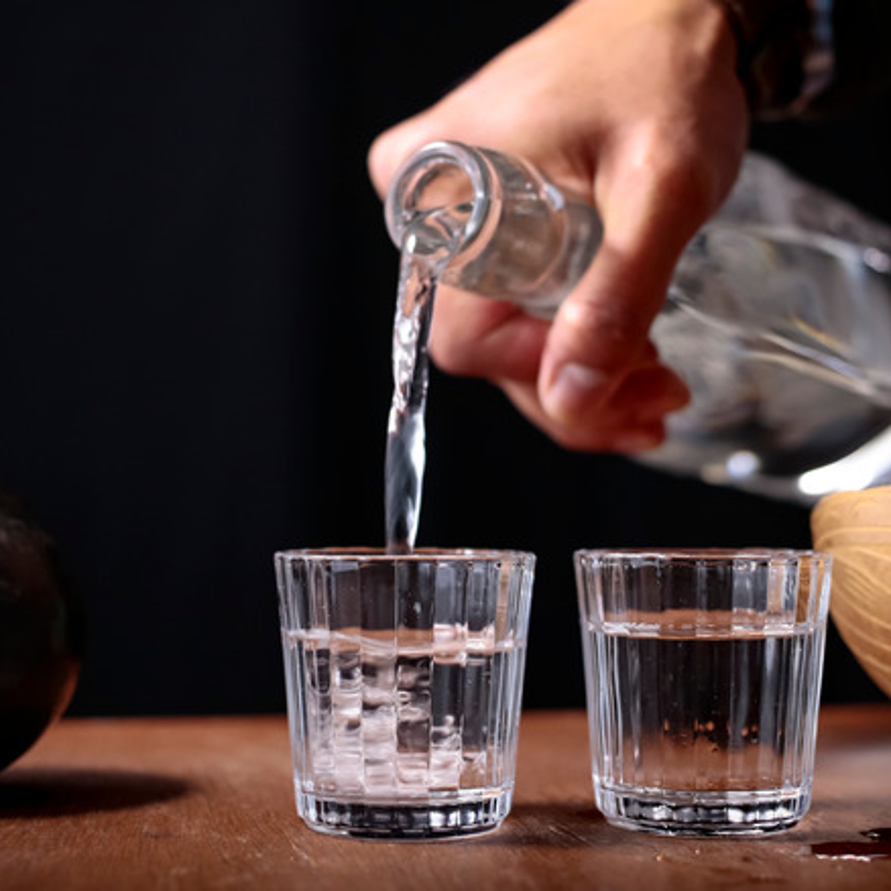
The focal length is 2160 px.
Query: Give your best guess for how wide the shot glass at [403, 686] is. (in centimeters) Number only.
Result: 5.8
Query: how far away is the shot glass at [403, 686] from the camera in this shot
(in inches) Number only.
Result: 17.3
